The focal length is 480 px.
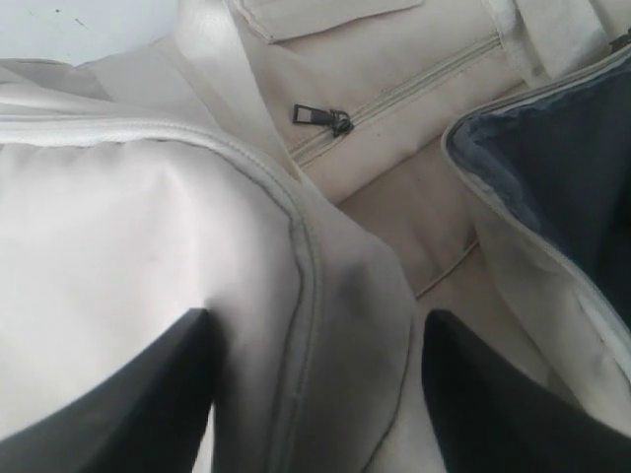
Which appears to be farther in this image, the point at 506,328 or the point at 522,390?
the point at 506,328

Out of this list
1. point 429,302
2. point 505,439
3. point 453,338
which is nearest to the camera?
point 505,439

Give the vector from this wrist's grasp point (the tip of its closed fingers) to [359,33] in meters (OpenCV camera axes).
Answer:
(0.028, -0.149, 0.195)

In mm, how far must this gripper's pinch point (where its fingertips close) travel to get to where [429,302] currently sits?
156

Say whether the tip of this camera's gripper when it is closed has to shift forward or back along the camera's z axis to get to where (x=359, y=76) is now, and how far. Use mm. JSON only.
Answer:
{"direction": "forward", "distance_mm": 184}

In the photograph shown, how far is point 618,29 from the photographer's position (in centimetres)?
31.7

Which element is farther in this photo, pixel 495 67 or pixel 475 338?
pixel 495 67

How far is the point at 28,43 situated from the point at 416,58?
0.779 ft

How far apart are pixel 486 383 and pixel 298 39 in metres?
0.267

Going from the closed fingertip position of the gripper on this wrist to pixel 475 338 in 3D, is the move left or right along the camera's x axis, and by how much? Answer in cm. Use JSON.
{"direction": "right", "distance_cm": 3.1}

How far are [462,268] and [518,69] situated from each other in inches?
5.77

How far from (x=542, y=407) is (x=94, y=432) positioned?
2.61 inches

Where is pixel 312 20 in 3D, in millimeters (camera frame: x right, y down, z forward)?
(-1, -124, 311)

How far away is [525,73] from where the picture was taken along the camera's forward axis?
32.6 cm

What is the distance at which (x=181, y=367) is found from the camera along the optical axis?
0.307ft

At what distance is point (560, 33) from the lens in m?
0.328

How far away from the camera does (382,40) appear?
0.316 m

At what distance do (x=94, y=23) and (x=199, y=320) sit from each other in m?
0.265

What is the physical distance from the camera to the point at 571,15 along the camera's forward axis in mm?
327

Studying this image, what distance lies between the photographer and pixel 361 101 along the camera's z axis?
29.7 centimetres

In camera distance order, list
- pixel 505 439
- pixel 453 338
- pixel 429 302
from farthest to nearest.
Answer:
pixel 429 302 > pixel 453 338 > pixel 505 439

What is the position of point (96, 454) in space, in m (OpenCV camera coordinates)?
(-0.028, 0.031, 0.063)

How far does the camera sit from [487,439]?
0.081m

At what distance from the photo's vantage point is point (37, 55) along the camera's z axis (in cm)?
29.3

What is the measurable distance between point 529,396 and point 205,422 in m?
0.069

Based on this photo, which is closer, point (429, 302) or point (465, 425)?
point (465, 425)

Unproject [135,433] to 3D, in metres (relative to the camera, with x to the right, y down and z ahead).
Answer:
(-0.026, 0.032, 0.073)
